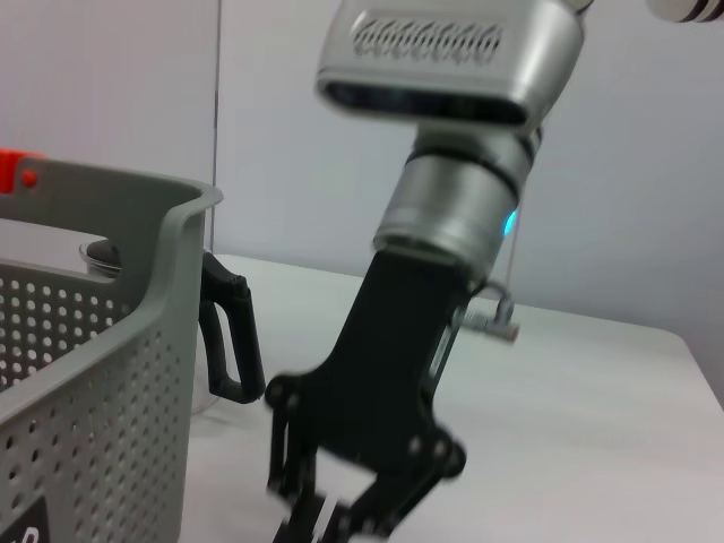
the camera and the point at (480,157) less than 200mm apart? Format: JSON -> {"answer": false}
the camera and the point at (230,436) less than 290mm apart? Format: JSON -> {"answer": false}
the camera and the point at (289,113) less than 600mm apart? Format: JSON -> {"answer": false}
